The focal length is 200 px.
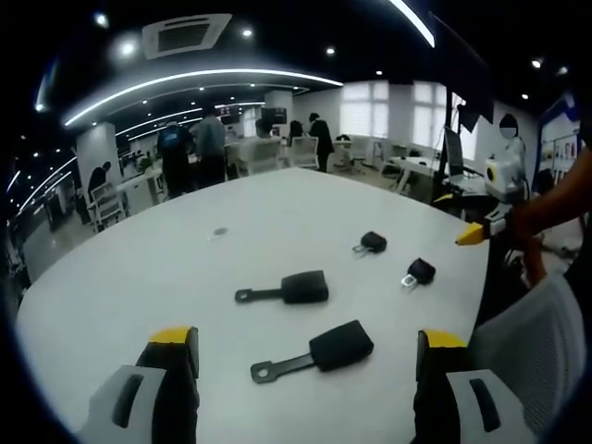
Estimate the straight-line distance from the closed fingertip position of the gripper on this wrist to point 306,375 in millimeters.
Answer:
141

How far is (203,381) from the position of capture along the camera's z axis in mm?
180

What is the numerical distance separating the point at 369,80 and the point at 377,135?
66.62 inches

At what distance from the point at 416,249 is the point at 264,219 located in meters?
0.43

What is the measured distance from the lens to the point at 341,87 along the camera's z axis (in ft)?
14.94

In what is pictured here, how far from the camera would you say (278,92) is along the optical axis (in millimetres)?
5073

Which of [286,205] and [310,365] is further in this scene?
[286,205]

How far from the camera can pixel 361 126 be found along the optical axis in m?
4.75

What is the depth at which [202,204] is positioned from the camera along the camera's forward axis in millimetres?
698

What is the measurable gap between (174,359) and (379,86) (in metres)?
5.95

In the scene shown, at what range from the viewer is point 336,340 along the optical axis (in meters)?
0.22

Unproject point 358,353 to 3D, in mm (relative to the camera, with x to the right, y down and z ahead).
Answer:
(68, 145, 210)

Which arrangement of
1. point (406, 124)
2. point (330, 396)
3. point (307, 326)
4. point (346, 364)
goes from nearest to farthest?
1. point (330, 396)
2. point (346, 364)
3. point (307, 326)
4. point (406, 124)

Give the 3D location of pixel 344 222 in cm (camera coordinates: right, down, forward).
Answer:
(11.5, -4.6, 55.0)

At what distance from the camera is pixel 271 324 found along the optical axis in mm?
271

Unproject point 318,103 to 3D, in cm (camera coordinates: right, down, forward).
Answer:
(47.7, -444.7, 534.1)

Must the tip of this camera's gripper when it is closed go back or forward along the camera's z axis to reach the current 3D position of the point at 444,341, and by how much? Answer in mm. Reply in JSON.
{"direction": "back", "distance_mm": 44}

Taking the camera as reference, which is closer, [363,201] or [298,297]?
[298,297]

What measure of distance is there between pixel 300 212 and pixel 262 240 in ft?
0.62

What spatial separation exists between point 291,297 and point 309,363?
113 mm

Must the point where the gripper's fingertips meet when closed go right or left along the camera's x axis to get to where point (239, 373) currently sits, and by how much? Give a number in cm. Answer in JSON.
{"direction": "left", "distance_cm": 8.7}

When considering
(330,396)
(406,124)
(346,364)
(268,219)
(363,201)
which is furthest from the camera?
(406,124)

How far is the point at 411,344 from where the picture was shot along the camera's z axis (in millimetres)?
225

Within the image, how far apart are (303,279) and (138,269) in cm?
40.4

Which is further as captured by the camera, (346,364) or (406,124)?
(406,124)

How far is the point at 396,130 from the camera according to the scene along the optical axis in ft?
13.48

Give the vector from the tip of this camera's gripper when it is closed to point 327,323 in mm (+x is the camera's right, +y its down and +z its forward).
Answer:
(32, 68, 157)
